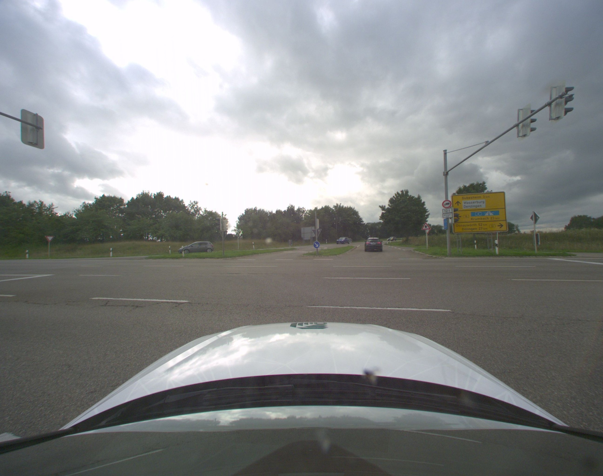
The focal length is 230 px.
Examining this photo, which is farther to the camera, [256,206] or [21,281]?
[256,206]

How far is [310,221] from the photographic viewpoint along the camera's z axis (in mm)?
57935

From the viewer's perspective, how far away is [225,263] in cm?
1448

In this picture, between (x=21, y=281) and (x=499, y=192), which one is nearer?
(x=21, y=281)

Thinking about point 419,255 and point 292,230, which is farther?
point 292,230

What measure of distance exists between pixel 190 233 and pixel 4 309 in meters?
41.2

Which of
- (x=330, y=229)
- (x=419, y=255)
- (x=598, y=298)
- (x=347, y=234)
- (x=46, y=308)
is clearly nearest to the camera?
(x=598, y=298)

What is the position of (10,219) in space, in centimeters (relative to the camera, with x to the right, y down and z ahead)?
(-4966, -291, 3800)

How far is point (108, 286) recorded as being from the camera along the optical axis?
25.8 ft

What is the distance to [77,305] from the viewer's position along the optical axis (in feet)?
18.2

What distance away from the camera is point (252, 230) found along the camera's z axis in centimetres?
5498

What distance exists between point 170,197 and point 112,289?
201 feet

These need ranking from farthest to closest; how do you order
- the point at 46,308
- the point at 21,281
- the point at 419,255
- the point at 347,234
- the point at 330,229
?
the point at 347,234, the point at 330,229, the point at 419,255, the point at 21,281, the point at 46,308

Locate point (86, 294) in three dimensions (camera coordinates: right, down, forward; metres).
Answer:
(-6.52, 1.71, 6.72)

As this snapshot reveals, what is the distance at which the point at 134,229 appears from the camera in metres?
44.2

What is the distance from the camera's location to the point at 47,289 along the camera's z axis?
7.61 metres

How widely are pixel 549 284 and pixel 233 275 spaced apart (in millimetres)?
10590

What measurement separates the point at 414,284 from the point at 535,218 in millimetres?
14851

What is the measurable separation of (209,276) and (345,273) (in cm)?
571

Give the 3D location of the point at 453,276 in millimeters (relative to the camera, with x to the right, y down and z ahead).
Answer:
(5356, 1408, 8187)

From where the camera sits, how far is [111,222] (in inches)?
1552

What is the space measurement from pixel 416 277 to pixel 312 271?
13.8ft

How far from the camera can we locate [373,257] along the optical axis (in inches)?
648
